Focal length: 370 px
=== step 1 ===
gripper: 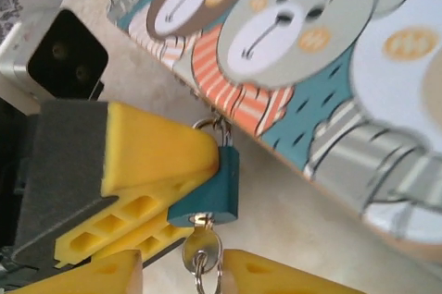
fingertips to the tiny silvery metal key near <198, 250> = 22 mm
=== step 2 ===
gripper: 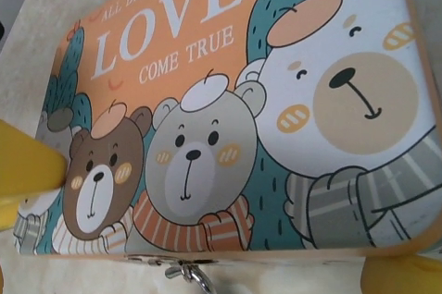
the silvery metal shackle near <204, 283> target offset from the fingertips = 10 mm to the right, 54 mm down, 43 mm forward
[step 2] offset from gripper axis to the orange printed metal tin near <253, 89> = 21 mm to the right, 37 mm up
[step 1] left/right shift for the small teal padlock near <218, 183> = 12 mm to the right
